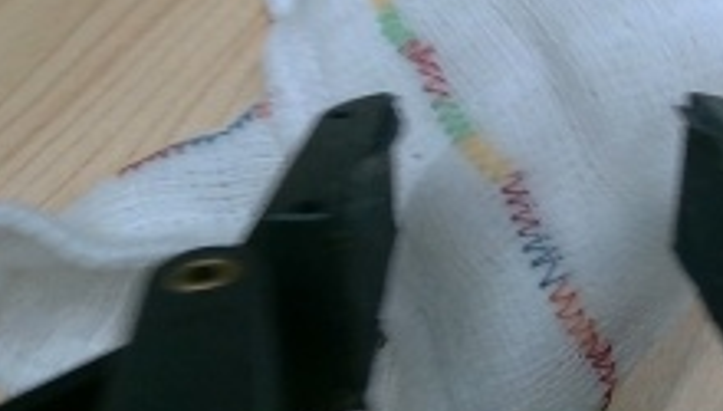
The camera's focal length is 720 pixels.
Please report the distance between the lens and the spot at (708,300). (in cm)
8.7 centimeters
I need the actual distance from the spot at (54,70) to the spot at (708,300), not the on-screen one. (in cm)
13.8 centimeters
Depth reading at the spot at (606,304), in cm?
10.3 centimeters
